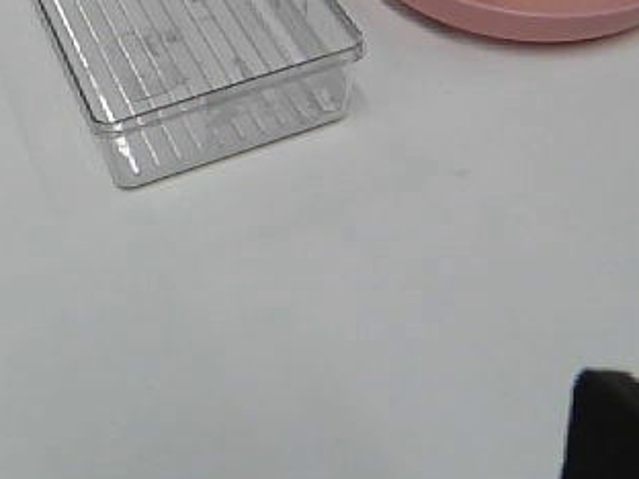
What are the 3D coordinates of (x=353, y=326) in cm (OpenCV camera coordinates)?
(1.4, 3.6, 42.7)

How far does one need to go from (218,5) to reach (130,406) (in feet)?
0.821

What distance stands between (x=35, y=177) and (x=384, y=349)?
0.185 metres

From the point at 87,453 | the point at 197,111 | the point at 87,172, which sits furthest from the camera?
the point at 87,172

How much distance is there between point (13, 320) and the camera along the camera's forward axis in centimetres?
42.3

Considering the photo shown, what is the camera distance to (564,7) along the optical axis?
1.807ft

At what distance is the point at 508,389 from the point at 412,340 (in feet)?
0.139

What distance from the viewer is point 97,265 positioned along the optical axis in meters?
0.443

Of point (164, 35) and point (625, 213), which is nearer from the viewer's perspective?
point (625, 213)

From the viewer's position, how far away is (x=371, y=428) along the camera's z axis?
0.398 metres

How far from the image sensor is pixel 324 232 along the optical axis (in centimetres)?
45.7

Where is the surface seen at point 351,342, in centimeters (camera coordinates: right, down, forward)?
(1.3, 4.3, 42.2)

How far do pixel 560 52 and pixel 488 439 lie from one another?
23.1cm

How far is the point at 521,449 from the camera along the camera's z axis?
0.395 meters

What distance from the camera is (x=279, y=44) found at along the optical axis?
1.753ft

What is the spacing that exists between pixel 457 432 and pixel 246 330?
0.094 meters

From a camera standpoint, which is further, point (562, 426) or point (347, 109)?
point (347, 109)

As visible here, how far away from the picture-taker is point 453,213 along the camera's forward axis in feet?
1.529

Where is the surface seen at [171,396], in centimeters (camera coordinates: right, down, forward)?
(-5.9, 6.2, 40.4)

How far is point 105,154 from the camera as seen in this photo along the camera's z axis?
17.78 inches

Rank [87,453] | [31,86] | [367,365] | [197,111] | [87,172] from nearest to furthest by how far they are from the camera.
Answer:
[87,453], [367,365], [197,111], [87,172], [31,86]

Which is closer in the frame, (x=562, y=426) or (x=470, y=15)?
(x=562, y=426)

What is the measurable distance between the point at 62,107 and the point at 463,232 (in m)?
0.209
